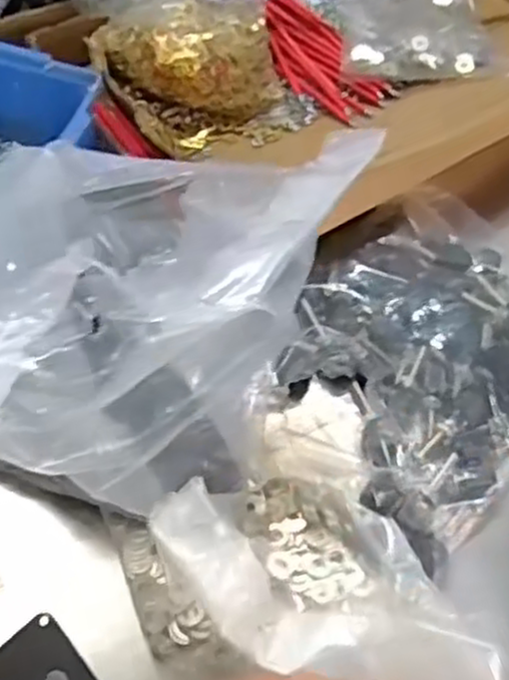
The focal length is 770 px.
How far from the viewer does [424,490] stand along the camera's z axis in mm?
360

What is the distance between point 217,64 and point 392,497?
28.1 cm

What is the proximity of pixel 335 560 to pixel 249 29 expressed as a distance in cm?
32.9

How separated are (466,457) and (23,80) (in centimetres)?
31.9

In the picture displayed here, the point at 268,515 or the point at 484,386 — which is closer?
the point at 268,515

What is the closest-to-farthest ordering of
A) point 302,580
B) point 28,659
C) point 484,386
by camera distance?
point 28,659
point 302,580
point 484,386

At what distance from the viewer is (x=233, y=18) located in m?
0.490

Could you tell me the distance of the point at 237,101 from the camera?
0.490m

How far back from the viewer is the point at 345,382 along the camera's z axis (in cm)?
40.3

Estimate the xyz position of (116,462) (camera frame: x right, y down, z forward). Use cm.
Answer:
(-4.9, 4.4, 27.2)

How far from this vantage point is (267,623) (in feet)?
1.008

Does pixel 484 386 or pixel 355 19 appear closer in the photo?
pixel 484 386

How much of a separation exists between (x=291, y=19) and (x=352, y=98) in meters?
0.074

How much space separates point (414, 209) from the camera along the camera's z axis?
1.508 ft

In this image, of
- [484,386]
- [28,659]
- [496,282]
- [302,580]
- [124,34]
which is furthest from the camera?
[124,34]

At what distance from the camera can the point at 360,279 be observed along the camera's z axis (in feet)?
1.320

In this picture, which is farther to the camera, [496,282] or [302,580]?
[496,282]

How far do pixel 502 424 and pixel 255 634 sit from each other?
0.162 m

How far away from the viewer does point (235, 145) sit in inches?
19.22

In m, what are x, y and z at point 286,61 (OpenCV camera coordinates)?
(0.021, -0.186, 0.519)

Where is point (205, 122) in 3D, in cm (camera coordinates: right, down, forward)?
(-3.1, -13.9, 49.3)

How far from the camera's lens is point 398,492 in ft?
1.136

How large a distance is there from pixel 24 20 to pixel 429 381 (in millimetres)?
358
